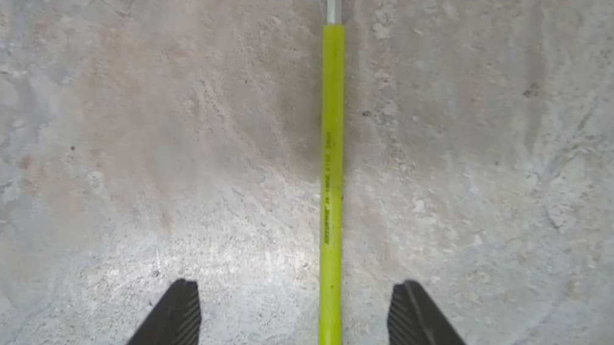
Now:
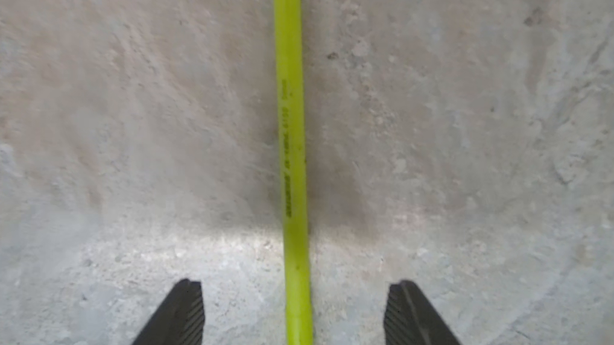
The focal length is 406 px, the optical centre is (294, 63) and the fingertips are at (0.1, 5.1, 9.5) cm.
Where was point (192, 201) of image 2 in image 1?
[245, 226]
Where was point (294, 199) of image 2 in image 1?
[331, 229]
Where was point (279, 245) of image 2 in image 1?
[316, 267]
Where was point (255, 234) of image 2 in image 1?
[296, 257]
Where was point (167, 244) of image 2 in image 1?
[223, 261]
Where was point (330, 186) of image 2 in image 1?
[360, 219]
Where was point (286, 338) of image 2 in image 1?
out of view
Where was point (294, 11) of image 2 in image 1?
[339, 78]
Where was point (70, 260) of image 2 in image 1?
[141, 271]
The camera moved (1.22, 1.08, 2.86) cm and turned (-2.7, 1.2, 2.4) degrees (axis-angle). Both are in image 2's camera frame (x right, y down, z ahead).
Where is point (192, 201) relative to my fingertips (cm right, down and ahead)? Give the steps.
Same point in image 1: (245, 226)
Lens distortion: small
Without the rotation = (245, 226) rotated by (2.7, -1.2, -2.4) degrees = (244, 207)
Disparity in x = 244 - 192 = 52 px
Pixels from centre = 244 - 294 = -50 px
Depth = (focal length * move right - pixels from centre * move ahead) / disparity = (406 * 1.22 - (-50) * 2.86) / 52 = (495.32 - (-143)) / 52 = 638.32 / 52 = 12.3 cm
Right of the camera ~ -3.1 cm
Down from the camera ~ 3.9 cm
Offset = (right, down, depth) - fingertips = (-3.1, 3.9, 12.3) - (0.1, 5.1, 9.5) = (-3.2, -1.2, 2.8) cm
Between the fingers? no
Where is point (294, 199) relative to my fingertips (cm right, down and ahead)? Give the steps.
Same point in image 1: (331, 229)
Lens distortion: small
Without the rotation = (331, 229) rotated by (2.7, -1.2, -2.4) degrees = (328, 205)
Disparity in x = 328 - 294 = 34 px
Pixels from centre = 328 - 294 = 34 px
Depth = (focal length * move right - pixels from centre * move ahead) / disparity = (406 * 1.22 - 34 * 2.86) / 34 = (495.32 - 97.24) / 34 = 398.08 / 34 = 11.7 cm
Right of the camera ~ 0.0 cm
Down from the camera ~ 3.6 cm
Offset = (right, down, depth) - fingertips = (0.0, 3.6, 11.7) - (0.1, 5.1, 9.5) = (-0.1, -1.5, 2.2) cm
Between the fingers? no
